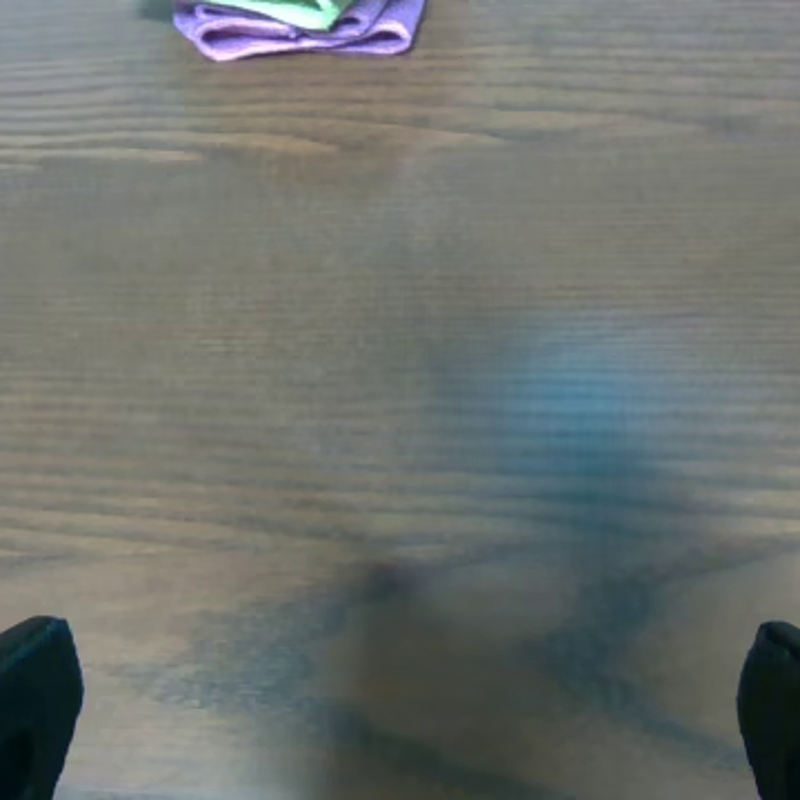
Measured left/right from the fingertips, the cloth seen at (232, 34) sits 0.082 m left.
For the fingertips to be even with the cloth seen at (232, 34), the arm must advance 0.316 m.
